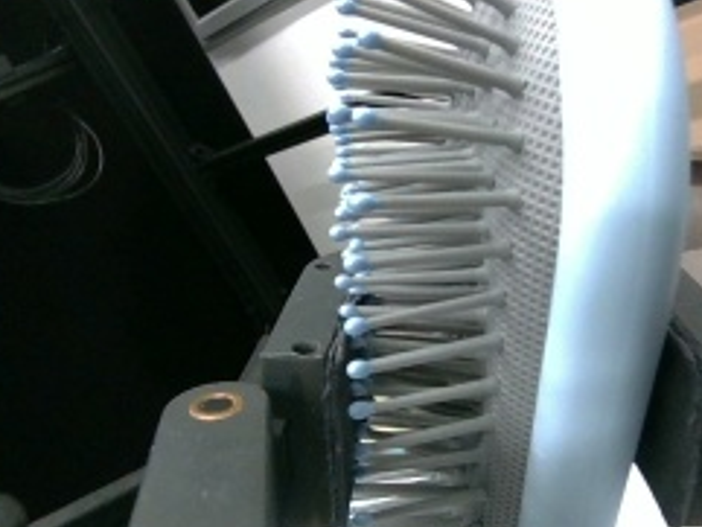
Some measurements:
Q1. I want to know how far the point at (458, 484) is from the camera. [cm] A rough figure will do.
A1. 9 centimeters

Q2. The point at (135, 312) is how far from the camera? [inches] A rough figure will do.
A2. 59 inches

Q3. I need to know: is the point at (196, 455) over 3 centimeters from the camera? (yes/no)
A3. yes

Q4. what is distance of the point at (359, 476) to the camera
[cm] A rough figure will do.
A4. 9 centimeters

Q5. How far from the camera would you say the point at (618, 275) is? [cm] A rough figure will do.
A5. 7 centimeters

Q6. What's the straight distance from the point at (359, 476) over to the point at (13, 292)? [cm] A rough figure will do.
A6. 143 centimeters

